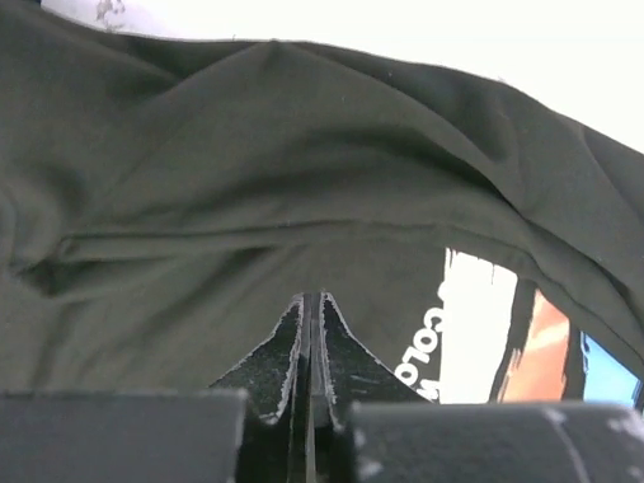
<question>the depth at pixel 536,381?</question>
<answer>It's roughly 28.3 centimetres from the lens.</answer>
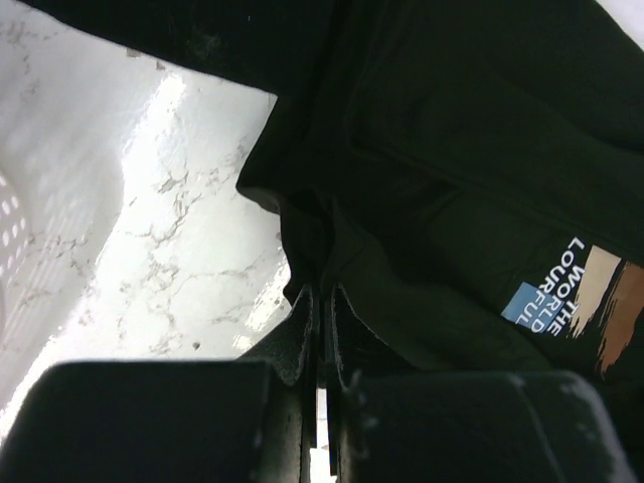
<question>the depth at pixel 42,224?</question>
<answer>It's roughly 21.3 centimetres from the lens.</answer>
